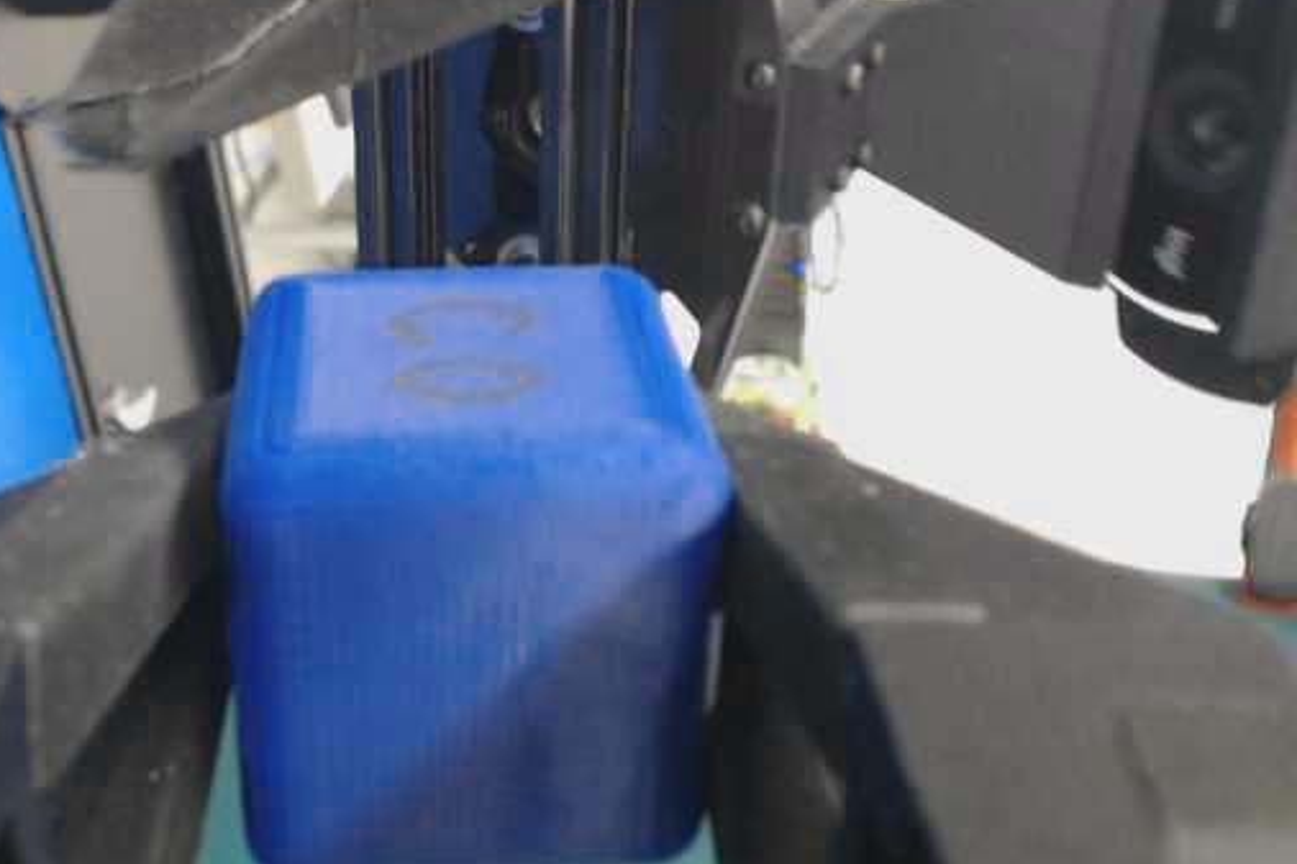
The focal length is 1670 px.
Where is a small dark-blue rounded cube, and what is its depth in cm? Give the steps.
Location: (475, 596)
Edges: (228, 576), (720, 564)
Apparent span = √((720 - 228)² + (576 - 564)²) = 492 px
Actual span ≈ 3.4 cm
Distance = focal length × actual span / apparent span = 1670 × 3.4 / 492 = 11.5 cm
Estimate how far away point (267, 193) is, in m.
1.024
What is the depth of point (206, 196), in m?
0.802
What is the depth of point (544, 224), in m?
0.248
